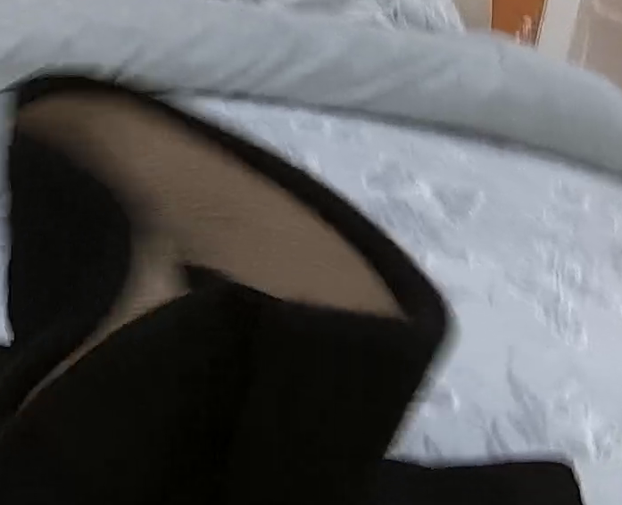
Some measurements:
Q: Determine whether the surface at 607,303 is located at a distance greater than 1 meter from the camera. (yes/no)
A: no
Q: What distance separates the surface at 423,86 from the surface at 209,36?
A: approximately 32 centimeters
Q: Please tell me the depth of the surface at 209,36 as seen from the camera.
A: approximately 78 centimeters
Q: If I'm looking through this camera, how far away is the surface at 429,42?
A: approximately 84 centimeters
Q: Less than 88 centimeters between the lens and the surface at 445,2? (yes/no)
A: no
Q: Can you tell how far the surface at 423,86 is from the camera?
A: approximately 80 centimeters
